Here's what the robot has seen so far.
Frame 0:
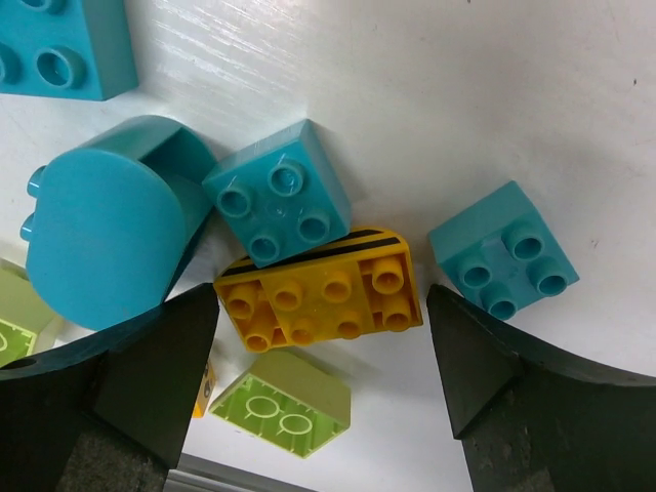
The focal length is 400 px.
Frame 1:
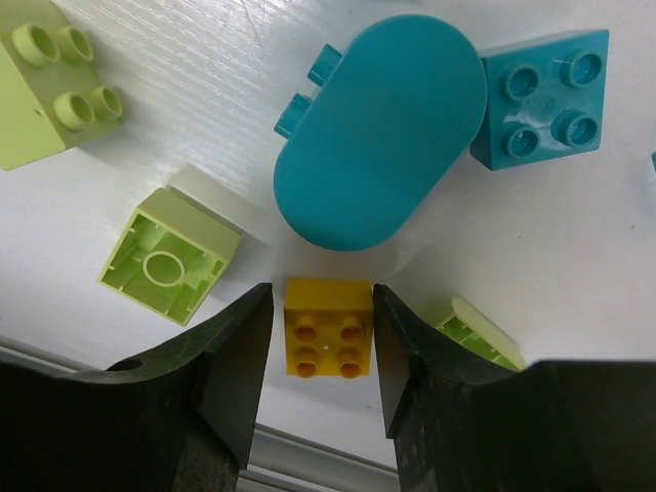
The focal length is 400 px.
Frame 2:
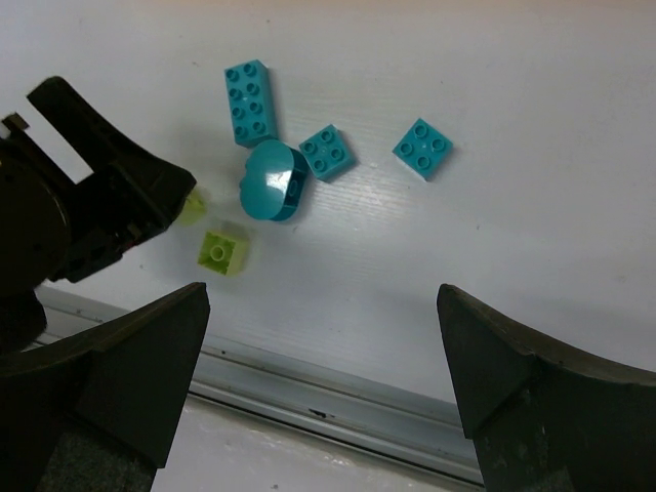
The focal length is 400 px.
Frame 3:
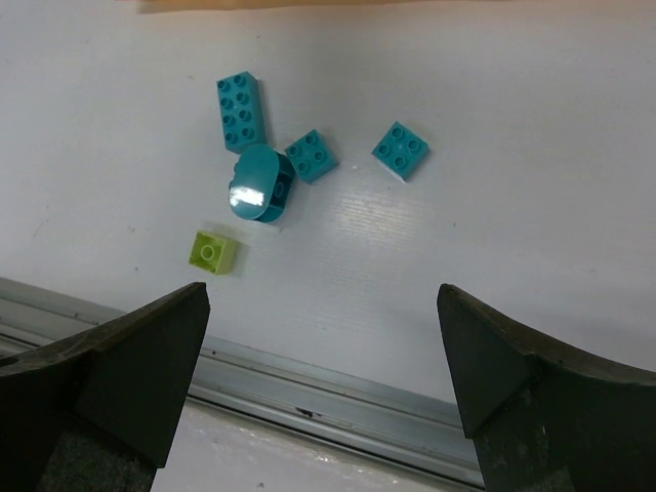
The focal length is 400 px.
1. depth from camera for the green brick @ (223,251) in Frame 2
33.5cm
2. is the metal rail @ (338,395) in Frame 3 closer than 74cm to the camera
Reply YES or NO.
YES
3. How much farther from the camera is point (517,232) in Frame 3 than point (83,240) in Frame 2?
6.8cm
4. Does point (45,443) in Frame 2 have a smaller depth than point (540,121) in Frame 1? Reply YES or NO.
YES
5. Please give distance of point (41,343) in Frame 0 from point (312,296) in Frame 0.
10.7cm
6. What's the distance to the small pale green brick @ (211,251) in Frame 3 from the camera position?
35.7cm
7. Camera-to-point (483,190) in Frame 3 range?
30.6cm
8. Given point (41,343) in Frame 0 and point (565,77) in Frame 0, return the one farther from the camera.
Point (41,343) in Frame 0
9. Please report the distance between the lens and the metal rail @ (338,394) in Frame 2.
34.2cm
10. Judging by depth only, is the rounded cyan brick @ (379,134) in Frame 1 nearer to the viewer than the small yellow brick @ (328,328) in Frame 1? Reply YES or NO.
YES
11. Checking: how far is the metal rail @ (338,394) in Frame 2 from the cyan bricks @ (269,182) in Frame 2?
18.6cm
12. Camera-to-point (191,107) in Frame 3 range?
38.4cm
